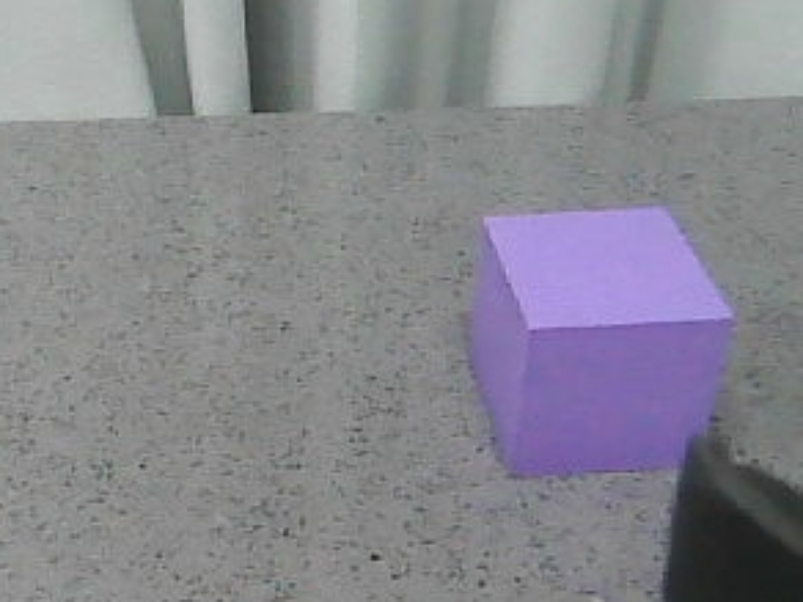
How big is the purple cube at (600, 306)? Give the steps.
True span ~ 8.2 cm
Edge pixels: (596, 212), (607, 470)
Span in the image = sqrt((607 - 596)**2 + (470 - 212)**2) = 258 px
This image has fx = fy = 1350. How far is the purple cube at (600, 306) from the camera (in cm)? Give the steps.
Distance = focal length * true span / span in the image = 1350 * 8.2 / 258 = 42.9 cm
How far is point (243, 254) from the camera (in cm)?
52.9
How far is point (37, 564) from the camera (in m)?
0.400
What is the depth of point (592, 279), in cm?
40.9
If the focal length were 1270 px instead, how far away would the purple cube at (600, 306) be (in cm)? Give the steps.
Distance = focal length * true span / span in the image = 1270 * 8.2 / 258 = 40.4 cm
